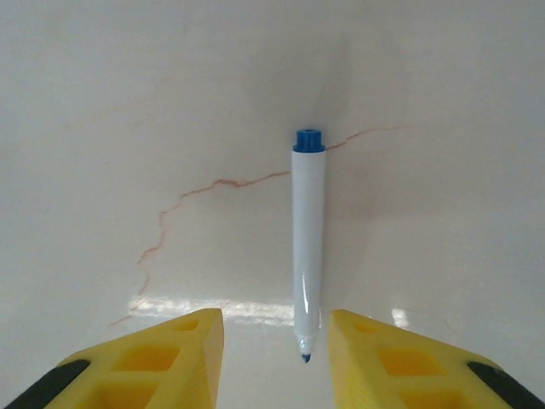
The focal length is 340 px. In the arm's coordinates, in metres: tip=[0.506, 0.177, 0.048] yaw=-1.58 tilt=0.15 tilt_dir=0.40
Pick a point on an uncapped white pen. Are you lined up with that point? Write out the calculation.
Uncapped white pen: at (308, 247)
Where the gripper would land: (280, 272)
Gap right in the image ≈ 0.010 m
Gap up in the image ≈ 0.012 m
Image right, in the arm's axes = (cos(yaw), sin(yaw)) = (cos(-1.58), sin(-1.58)) = (-0.009, -1.000)
Image up, in the arm's axes = (-sin(yaw), cos(yaw)) = (1.000, -0.009)
Move = gap right * image right + gap up * image up = 0.010 * (-0.009, -1.000) + 0.012 * (1.000, -0.009) = (0.012, -0.010) m
Target = tip + move = (0.506, 0.177) + (0.012, -0.010) = (0.518, 0.167) m
Distance to move = sqrt(0.012^2 + (-0.010)^2) = 0.016 m
Lined up (within 0.02 m)? 0.016 < 0.02, so yes
